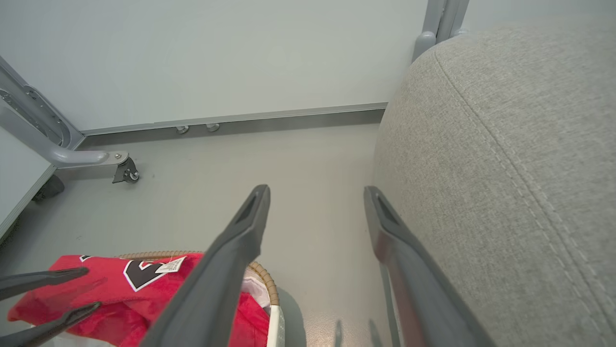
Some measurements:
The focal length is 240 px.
Prompt: Determine whether the surface at [265, 201] is located at a distance greater than 9.6 inches from the camera. Answer yes or no.
Response: No.

Prompt: Please identify which of the surface at [164, 142] and the seat near [505, 169] is nearest the camera. Don't guess: give skip if it isn't shown.
Response: The seat near [505, 169].

